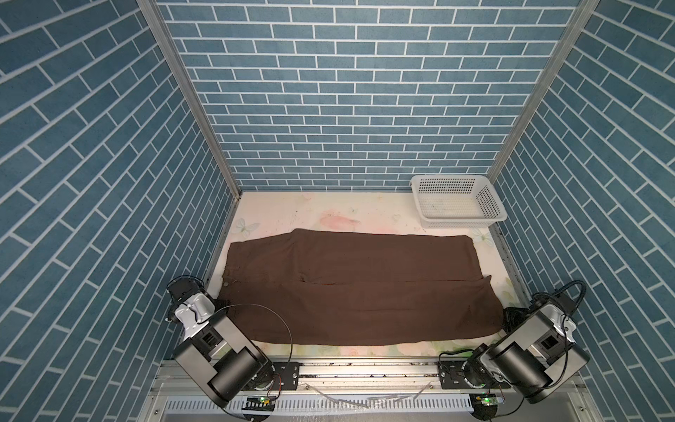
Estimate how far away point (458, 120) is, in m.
0.994
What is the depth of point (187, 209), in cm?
89.3
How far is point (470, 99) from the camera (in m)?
0.930
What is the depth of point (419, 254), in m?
0.999
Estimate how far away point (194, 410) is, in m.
0.708
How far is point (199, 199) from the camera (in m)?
0.977
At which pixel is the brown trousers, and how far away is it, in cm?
(306, 287), 90.9 cm
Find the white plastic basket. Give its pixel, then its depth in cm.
(442, 201), 120.0 cm
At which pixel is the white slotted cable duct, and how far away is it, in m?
(283, 405), 0.712 m
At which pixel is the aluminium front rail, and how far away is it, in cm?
(370, 376), 76.6 cm
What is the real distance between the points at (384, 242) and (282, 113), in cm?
63.4
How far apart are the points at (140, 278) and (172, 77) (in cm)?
62.5
